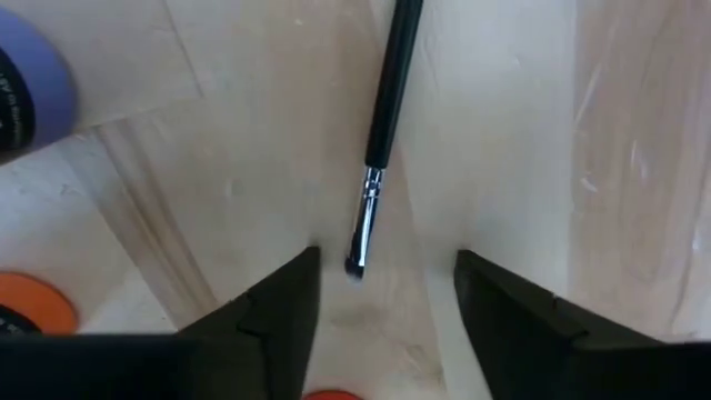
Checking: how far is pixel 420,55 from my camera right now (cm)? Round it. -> 8
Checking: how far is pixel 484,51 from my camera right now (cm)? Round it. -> 8
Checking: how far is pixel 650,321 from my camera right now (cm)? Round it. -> 12
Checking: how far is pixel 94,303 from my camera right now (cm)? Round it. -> 11
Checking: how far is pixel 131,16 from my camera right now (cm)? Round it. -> 8
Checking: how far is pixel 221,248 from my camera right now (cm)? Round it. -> 10
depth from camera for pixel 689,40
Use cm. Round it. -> 8
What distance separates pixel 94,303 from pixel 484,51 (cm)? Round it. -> 13
